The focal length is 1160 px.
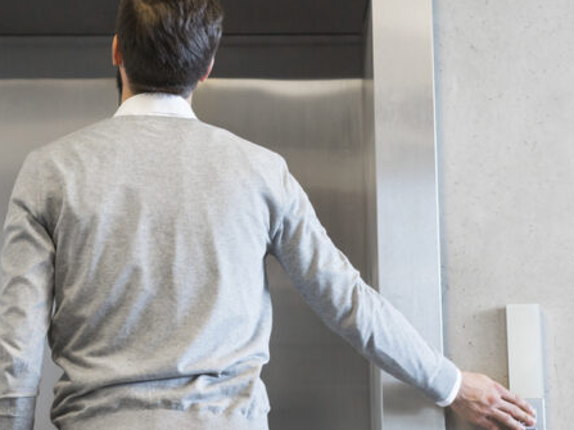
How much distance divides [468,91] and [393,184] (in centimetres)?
24

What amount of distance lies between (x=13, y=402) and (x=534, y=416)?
964mm

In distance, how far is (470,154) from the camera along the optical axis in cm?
222

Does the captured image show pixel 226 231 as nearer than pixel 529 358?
Yes

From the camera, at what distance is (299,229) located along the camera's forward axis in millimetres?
1785

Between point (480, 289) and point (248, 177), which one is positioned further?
point (480, 289)

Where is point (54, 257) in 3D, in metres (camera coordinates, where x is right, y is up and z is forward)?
(-0.33, -0.06, 1.68)

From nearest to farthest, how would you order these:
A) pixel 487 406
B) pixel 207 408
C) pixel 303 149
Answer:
1. pixel 207 408
2. pixel 487 406
3. pixel 303 149

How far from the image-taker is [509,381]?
6.99 ft

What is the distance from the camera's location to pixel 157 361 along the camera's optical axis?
159 centimetres

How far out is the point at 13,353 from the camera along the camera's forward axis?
163 centimetres

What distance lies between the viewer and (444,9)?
2.27 metres

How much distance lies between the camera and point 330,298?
6.02 ft

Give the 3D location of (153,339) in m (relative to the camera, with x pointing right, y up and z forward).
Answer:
(-0.18, -0.17, 1.61)

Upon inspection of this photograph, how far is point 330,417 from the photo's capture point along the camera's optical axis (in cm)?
234

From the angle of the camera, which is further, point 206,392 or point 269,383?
point 269,383

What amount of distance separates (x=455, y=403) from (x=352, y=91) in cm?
73

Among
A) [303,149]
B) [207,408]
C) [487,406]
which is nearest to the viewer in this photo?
[207,408]

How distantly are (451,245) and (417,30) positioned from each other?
0.42 meters

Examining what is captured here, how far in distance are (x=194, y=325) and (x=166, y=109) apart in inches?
12.9

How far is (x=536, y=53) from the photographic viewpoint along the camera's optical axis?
7.39 ft

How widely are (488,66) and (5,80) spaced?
99 cm

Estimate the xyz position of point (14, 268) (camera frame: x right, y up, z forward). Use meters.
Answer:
(-0.38, -0.08, 1.66)
